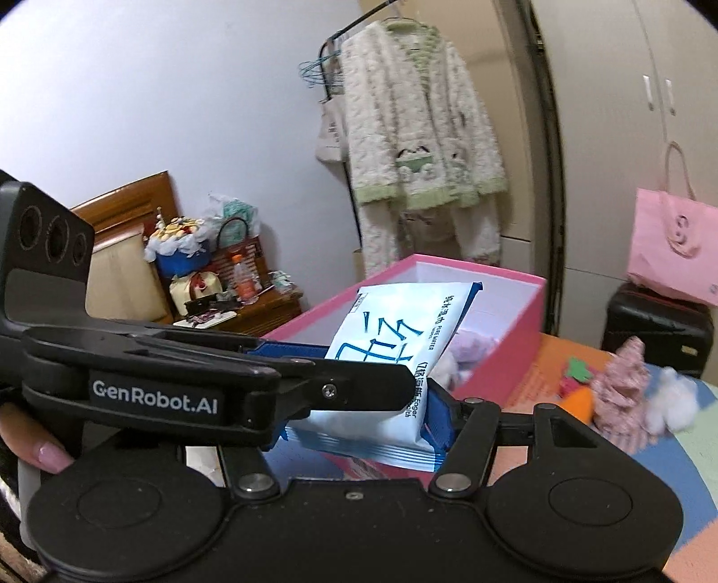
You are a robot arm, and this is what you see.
Measured from the camera, the orange carrot toy at (579, 399) is 10.6 inches away.
Depth-wise, of the point at (169, 150) and the pink floral cloth at (624, 399), the nearer is the pink floral cloth at (624, 399).
The camera sees the point at (328, 475) at a depth of 11.8 inches.
The 3D distance between the orange carrot toy at (579, 399) and the point at (621, 220) comes to 32.4 inches.
The point at (531, 242) has a depth from the camera of 44.8 inches.
The distance between the lens and the point at (92, 414) is 2.4 inches.
The point at (363, 136) sits 33.5 inches from the camera.
Looking at the point at (470, 179) and the point at (621, 220), the camera sits closer to the point at (621, 220).
